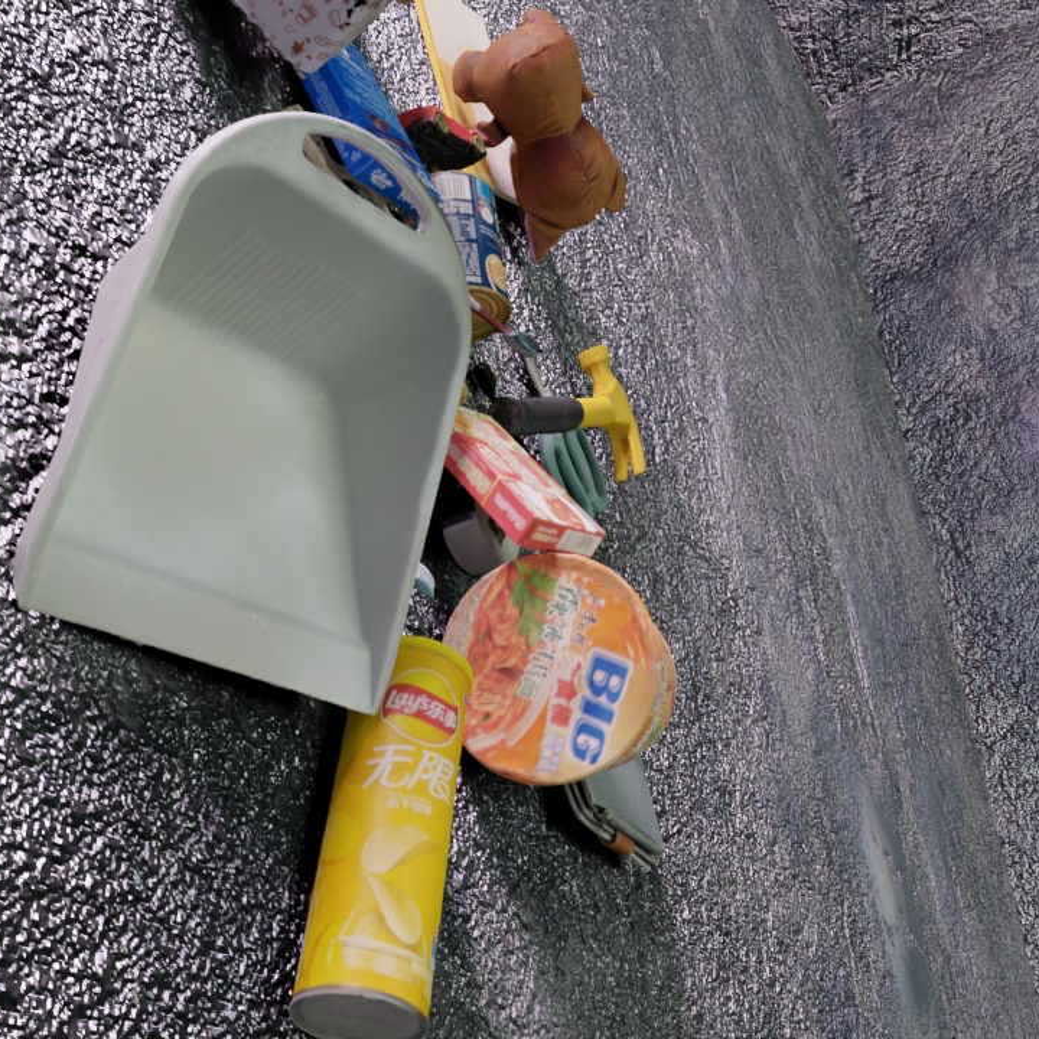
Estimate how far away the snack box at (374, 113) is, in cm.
94.8
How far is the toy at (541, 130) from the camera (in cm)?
120.4
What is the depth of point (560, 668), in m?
0.840
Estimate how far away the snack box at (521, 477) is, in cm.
91.9
